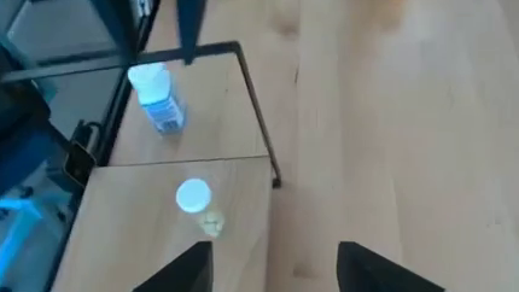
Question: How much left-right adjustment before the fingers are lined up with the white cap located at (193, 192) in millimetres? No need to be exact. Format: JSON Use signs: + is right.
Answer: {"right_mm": -48}

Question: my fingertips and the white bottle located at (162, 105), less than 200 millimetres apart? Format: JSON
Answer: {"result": false}

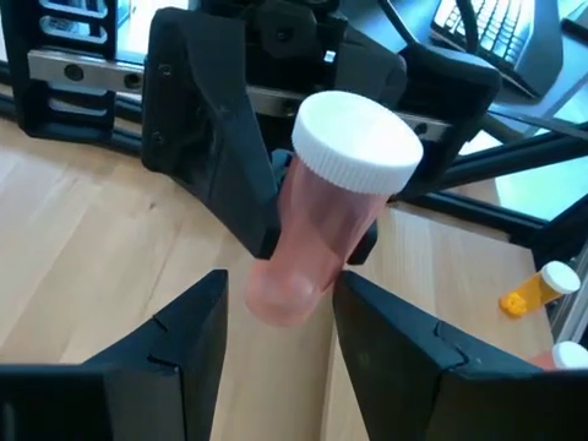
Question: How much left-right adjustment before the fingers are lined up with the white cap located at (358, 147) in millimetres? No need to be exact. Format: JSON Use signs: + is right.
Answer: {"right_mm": 13}

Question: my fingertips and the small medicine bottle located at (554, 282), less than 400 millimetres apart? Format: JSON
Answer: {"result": true}

